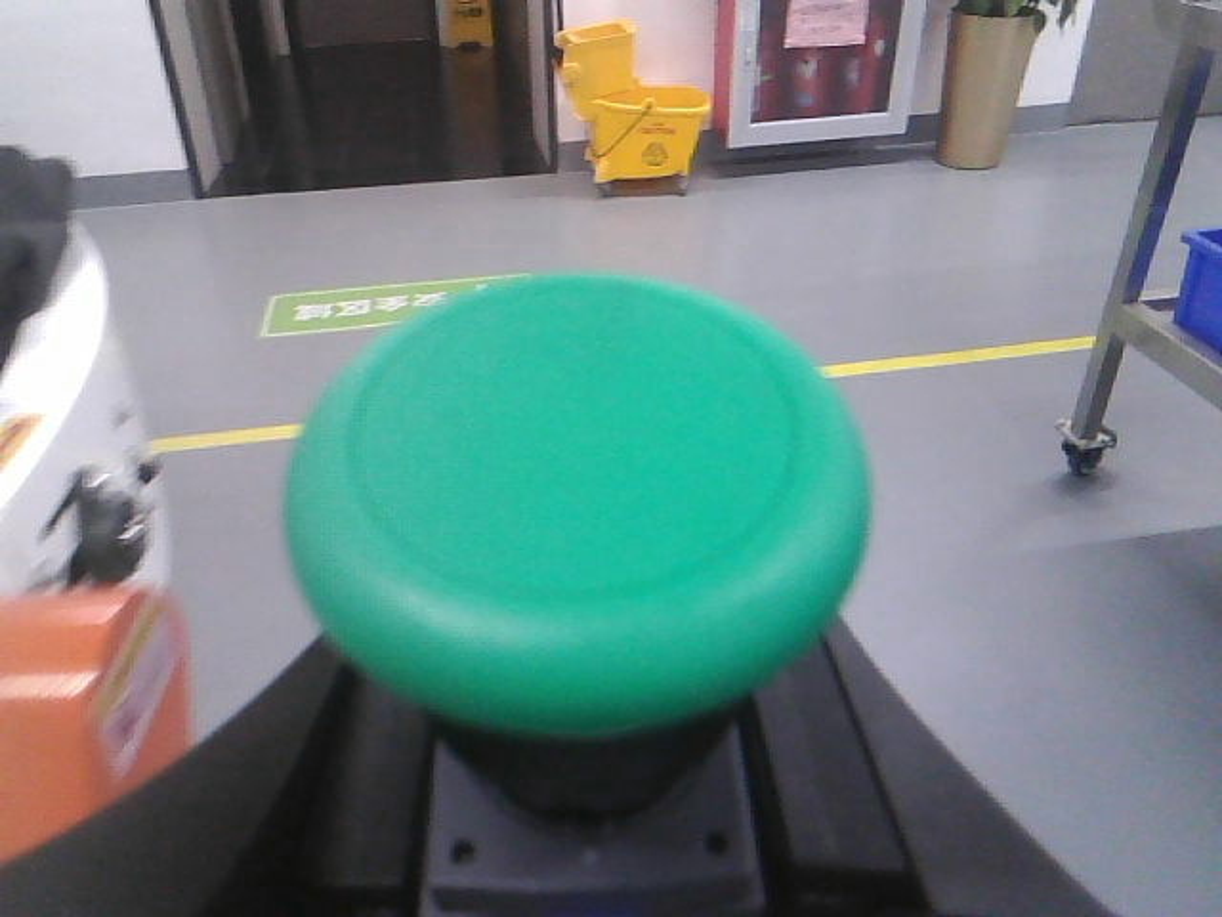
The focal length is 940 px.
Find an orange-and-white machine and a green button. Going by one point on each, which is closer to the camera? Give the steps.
Orange-and-white machine: at (77, 652), depth: about 49.1 cm
Green button: at (577, 493), depth: about 7.3 cm
Comparison: 7.3 < 49.1
Closer to the camera: green button
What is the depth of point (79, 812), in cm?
46.4
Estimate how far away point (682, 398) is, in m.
0.079
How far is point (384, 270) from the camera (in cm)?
292.6
